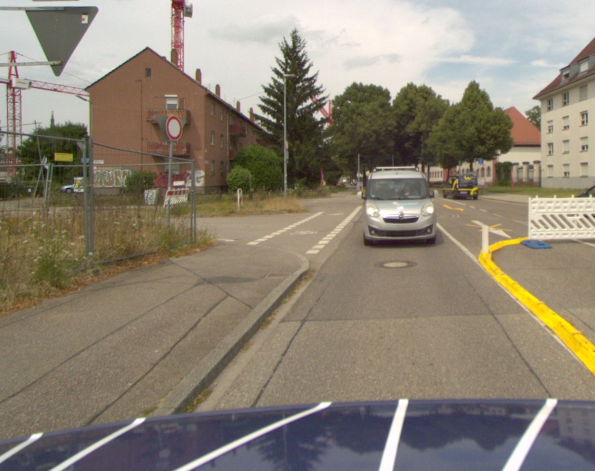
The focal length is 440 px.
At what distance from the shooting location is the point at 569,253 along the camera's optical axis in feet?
28.0

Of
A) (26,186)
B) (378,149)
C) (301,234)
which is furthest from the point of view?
(378,149)

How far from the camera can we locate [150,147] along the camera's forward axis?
4043 centimetres

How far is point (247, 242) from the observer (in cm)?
1310

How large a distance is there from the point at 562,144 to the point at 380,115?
2625 centimetres

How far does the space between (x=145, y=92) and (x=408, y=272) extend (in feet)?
127

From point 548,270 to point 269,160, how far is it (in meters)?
39.2

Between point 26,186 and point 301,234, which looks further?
point 26,186

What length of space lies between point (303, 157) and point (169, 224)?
37895 mm

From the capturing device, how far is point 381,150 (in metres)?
60.8

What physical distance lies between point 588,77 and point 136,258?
148ft

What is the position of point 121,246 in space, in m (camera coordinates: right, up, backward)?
(-2.66, -0.13, -7.96)

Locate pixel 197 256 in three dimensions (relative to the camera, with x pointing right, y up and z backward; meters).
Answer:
(-1.91, -0.39, -9.94)

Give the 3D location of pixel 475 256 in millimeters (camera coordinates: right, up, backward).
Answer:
(3844, -481, -8964)

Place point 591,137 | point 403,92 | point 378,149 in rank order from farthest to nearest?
point 403,92 > point 378,149 > point 591,137

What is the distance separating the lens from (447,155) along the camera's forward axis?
48293 millimetres

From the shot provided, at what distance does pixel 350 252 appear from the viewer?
1039cm

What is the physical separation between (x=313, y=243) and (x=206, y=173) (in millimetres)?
30990

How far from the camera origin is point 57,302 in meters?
6.47

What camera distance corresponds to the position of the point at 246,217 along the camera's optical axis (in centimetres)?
2174

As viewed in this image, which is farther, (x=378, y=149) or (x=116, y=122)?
(x=378, y=149)

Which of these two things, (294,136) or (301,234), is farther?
(294,136)

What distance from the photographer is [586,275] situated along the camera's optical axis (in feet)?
21.6
